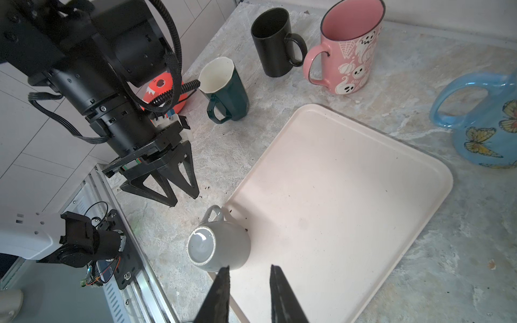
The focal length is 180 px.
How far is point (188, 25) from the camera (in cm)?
60.7
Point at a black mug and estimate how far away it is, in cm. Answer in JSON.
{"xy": [273, 38], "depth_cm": 37.1}
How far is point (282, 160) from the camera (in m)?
0.38
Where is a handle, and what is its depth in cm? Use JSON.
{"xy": [446, 120], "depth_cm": 27.4}
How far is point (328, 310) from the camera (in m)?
0.27
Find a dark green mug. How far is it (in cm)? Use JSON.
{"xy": [221, 88], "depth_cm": 35.2}
